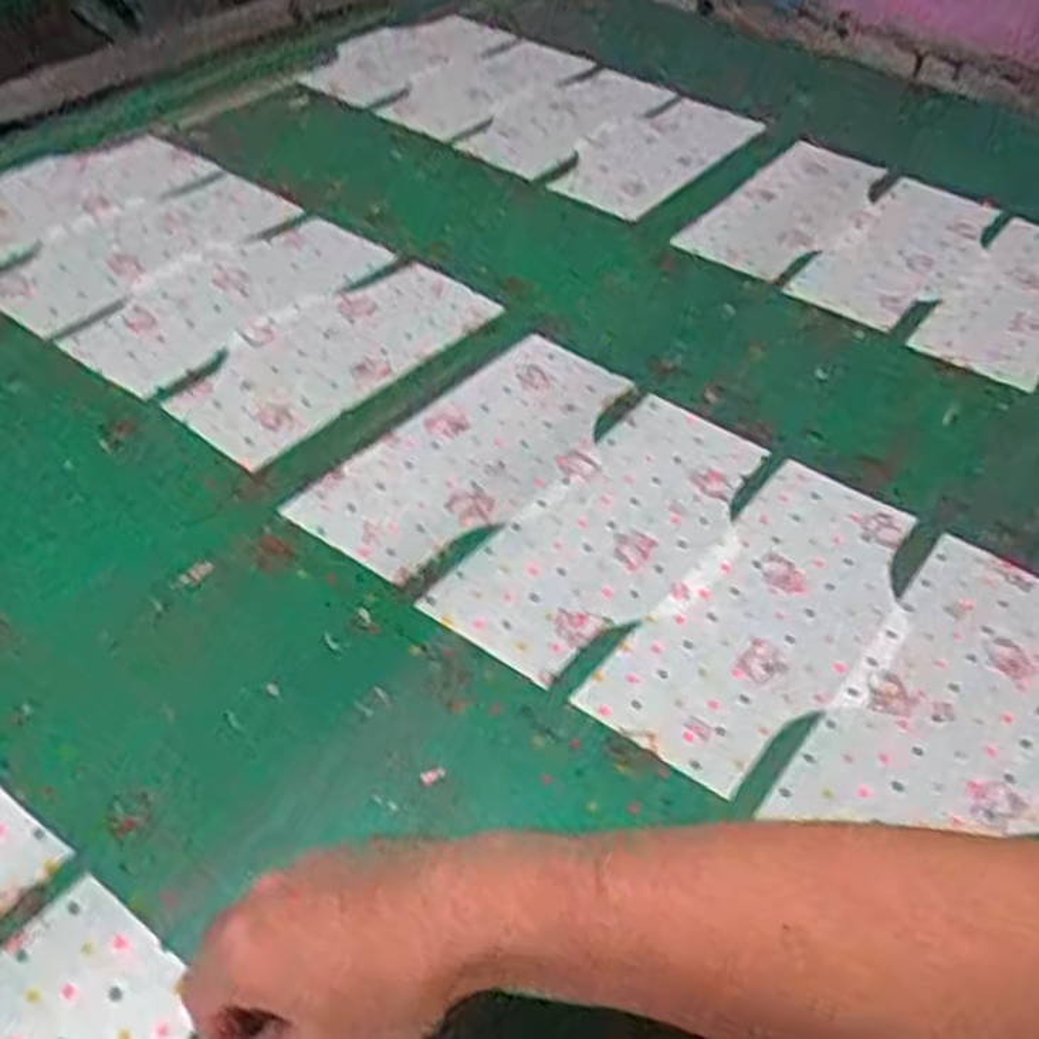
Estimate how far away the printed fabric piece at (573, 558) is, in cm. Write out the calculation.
Edges: (485, 652), (731, 433)
Real span ≈ 22.4 cm
Span in the image = √((731 − 485)² + (652 − 433)²) = 329 px
Focal length ≈ 1090 px
Distance from the camera = focal length × real span ÷ span in the image = 1090 × 22.4 ÷ 329 = 74.2 cm
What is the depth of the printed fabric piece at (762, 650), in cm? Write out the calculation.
Edges: (880, 501), (651, 752)
Real span ≈ 21.7 cm
Span in the image = √((880 − 651)² + (752 − 501)²) = 340 px
Distance from the camera = focal length × real span ÷ span in the image = 1090 × 21.7 ÷ 340 = 69.6 cm
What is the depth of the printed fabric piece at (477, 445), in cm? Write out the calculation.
Edges: (339, 550), (604, 370)
Real span ≈ 23.3 cm
Span in the image = √((604 − 339)² + (550 − 370)²) = 320 px
Distance from the camera = focal length × real span ÷ span in the image = 1090 × 23.3 ÷ 320 = 79.4 cm
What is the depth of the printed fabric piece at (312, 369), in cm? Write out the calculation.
Edges: (200, 438), (449, 279)
Real span ≈ 23.7 cm
Span in the image = √((449 − 200)² + (438 − 279)²) = 295 px
Distance from the camera = focal length × real span ÷ span in the image = 1090 × 23.7 ÷ 295 = 87.6 cm
